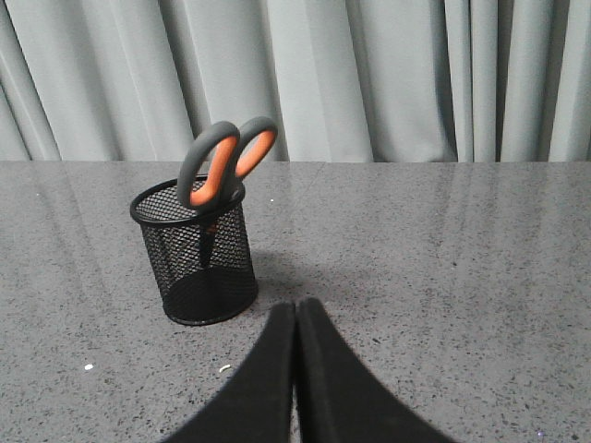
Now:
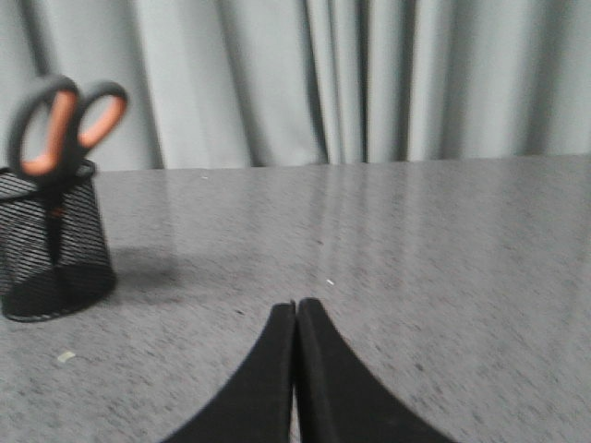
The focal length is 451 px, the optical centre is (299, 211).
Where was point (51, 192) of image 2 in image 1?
[209, 217]
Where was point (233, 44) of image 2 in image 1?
[361, 38]
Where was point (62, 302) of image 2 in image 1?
[214, 309]
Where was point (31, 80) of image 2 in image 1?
[173, 79]
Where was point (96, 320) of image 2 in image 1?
[245, 331]
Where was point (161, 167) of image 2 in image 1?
[285, 159]
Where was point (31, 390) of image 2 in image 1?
[198, 399]
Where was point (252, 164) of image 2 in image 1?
[375, 159]
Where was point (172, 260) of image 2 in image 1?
[305, 270]
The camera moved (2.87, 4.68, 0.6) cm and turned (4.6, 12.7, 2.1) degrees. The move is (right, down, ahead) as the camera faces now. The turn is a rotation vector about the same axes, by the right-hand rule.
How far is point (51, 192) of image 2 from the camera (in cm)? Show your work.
Match in image 1: (209, 217)
Lens distortion: small
Without the rotation = (209, 217) rotated by (-4.6, -12.7, -2.1) degrees = (99, 261)
Shift in y = 261 - 192 = 69 px
Pixels from centre = 261 - 211 = 50 px
Depth = (focal length * move down - pixels from centre * move ahead) / shift = (451 * 4.68 - 50 * 0.6) / 69 = (2110.68 - 30) / 69 = 2080.68 / 69 = 30.2 cm
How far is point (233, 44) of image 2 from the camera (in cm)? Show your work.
Match in image 1: (361, 38)
Lens distortion: small
Without the rotation = (361, 38) rotated by (-4.6, -12.7, -2.1) degrees = (255, 79)
Shift in y = 79 - 44 = 35 px
Pixels from centre = 79 - 211 = -132 px
Depth = (focal length * move down - pixels from centre * move ahead) / shift = (451 * 4.68 - (-132) * 0.6) / 35 = (2110.68 - (-79.2)) / 35 = 2189.88 / 35 = 62.6 cm
